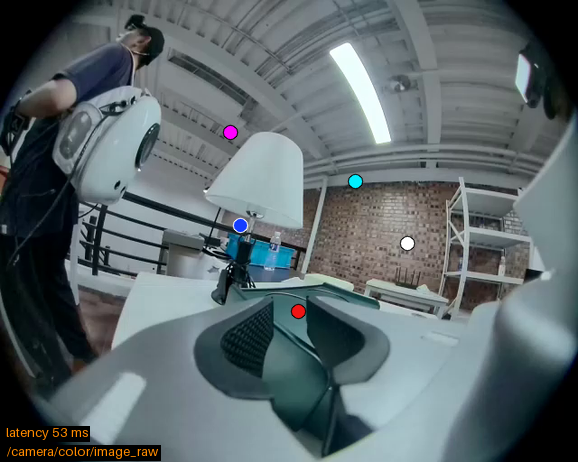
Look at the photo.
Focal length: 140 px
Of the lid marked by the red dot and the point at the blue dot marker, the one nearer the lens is the lid marked by the red dot.
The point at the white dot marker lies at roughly 1.6 metres from the camera.
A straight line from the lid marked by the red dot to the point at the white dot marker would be 2.2 metres long.
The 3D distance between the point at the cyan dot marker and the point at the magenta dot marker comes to 3.0 metres.
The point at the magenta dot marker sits 2.6 metres from the camera.
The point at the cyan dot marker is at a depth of 2.4 metres.
